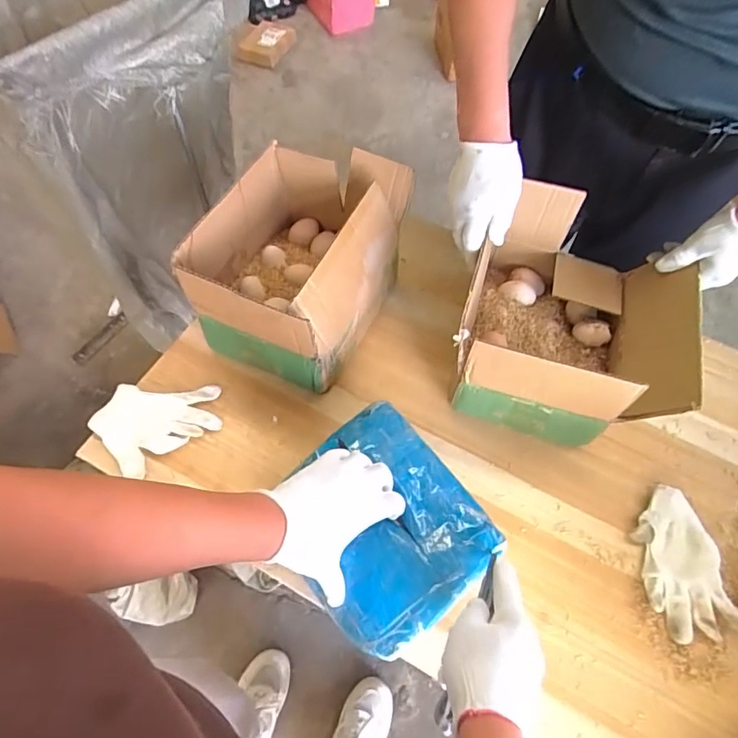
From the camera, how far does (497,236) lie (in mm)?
614

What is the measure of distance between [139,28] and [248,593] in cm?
113.5

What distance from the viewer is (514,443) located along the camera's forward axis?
67.1cm

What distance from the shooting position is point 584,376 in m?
0.538

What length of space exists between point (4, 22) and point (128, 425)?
2.524ft

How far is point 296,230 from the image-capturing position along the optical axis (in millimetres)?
777

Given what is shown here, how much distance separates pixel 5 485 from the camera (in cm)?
29.9

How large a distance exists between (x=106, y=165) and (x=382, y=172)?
27.05 inches

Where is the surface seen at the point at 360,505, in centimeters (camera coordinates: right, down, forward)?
(-0.9, 13.4, 49.9)

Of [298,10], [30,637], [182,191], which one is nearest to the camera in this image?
[30,637]

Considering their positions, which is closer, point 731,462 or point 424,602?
point 424,602

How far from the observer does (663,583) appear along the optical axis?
22.87 inches

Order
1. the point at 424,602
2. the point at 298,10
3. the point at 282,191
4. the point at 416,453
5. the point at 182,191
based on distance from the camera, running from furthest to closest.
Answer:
1. the point at 298,10
2. the point at 182,191
3. the point at 282,191
4. the point at 416,453
5. the point at 424,602

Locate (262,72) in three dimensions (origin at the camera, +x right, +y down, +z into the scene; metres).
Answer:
(-0.468, -1.300, 2.224)

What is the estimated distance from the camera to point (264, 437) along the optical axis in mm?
663

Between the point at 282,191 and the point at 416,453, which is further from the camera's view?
the point at 282,191

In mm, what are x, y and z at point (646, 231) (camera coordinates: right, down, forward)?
(443, -219, 809)

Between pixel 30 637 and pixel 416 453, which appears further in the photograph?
pixel 416 453

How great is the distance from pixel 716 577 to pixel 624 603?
0.359ft

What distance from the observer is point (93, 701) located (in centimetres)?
20.7

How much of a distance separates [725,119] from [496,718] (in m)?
0.670

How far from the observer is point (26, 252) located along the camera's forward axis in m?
1.760

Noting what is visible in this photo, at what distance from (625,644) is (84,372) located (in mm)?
1500
